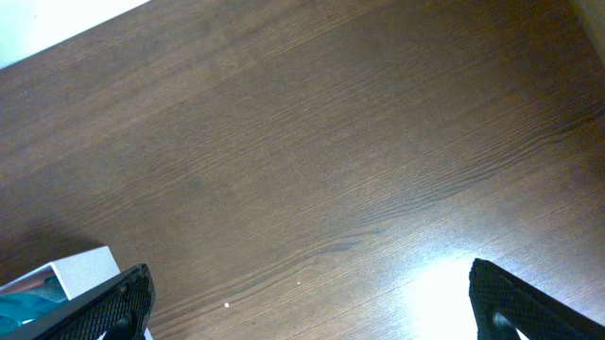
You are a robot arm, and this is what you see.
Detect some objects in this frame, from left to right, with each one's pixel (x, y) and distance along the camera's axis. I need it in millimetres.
1. teal plastic item: [17, 309], 302 mm
2. white box: [77, 274], 334 mm

